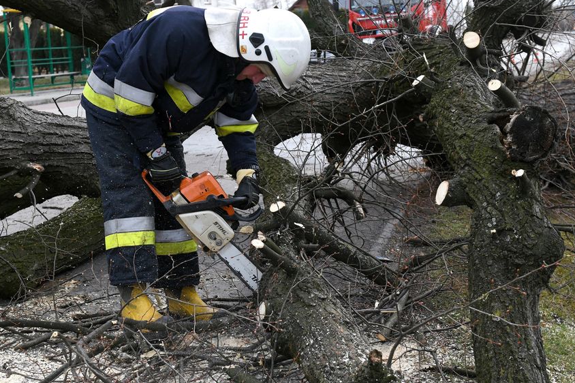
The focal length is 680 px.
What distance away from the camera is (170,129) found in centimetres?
348

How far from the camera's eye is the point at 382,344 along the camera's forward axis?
3319 millimetres

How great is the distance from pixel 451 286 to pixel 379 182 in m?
1.15

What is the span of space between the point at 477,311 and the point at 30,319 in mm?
2213

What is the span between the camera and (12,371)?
9.57 feet

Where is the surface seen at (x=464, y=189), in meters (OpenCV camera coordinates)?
(0.80, -0.01, 3.11)

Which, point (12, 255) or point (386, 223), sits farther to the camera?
point (386, 223)

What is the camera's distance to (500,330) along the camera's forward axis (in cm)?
275

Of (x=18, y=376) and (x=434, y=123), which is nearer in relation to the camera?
(x=18, y=376)

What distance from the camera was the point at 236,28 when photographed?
3132 mm

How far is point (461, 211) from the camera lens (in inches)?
238

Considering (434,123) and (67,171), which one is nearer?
(434,123)

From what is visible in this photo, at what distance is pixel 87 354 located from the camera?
2681 mm

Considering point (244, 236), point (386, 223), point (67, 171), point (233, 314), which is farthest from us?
point (386, 223)

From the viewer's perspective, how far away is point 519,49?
189 inches

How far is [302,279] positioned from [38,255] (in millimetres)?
1965

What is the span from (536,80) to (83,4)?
10.6 ft

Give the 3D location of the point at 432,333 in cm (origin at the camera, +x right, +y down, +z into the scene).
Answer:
(76, 74, 359)

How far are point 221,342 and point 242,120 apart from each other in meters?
1.16

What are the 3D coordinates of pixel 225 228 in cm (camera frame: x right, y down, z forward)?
(-29, 17, 314)

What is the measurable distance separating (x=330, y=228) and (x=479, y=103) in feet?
4.14

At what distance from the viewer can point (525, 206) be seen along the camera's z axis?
9.34 feet

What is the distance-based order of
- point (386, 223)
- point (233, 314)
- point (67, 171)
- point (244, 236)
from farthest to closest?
point (386, 223) → point (67, 171) → point (244, 236) → point (233, 314)
